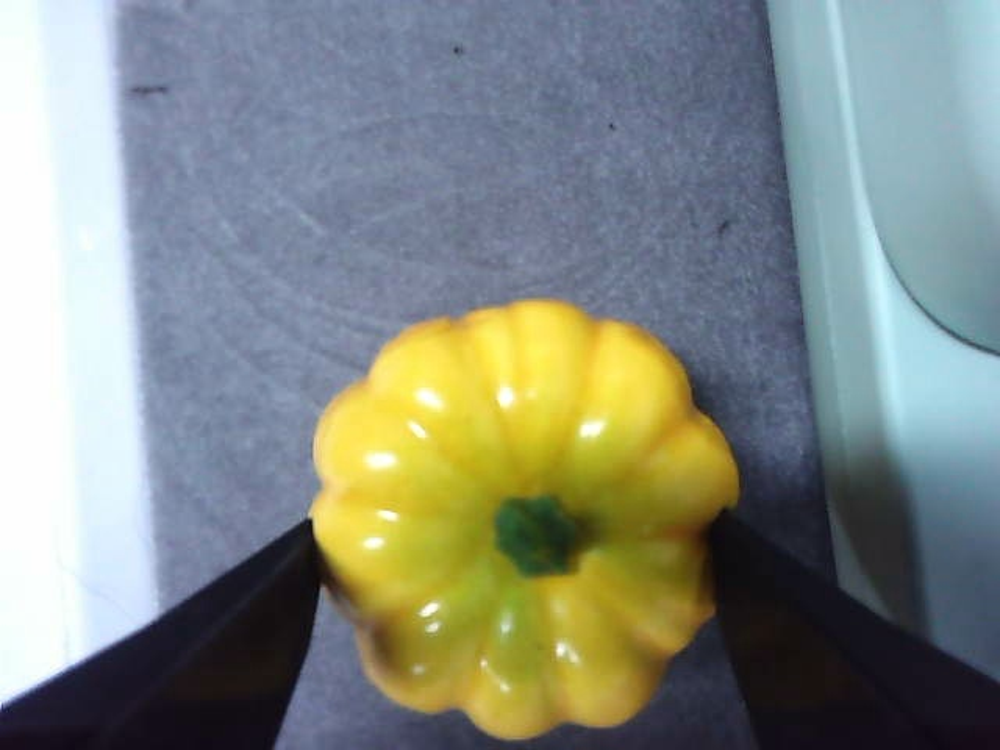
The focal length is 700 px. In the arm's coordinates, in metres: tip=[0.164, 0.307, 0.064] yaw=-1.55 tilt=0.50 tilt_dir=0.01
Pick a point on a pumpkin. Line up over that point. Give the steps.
Pumpkin: at (522, 507)
Where the gripper would land: (518, 541)
Error right in the picture ≈ 0.000 m
Error up in the picture ≈ 0.007 m
Picture right, in the arm's axes = (cos(yaw), sin(yaw)) = (cos(-1.55), sin(-1.55)) = (0.021, -1.000)
Picture up, in the arm's axes = (-sin(yaw), cos(yaw)) = (1.000, 0.021)
Move = error right × picture right + error up × picture up = 0.000 × (0.021, -1.000) + 0.007 × (1.000, 0.021) = (0.007, 0.000) m
Target = tip + move = (0.164, 0.307) + (0.007, 0.000) = (0.171, 0.307) m
Length of the move = √(0.007² + 0.000²) = 0.007 m
Already lined up (within 0.02 m)? 0.007 < 0.02, so yes
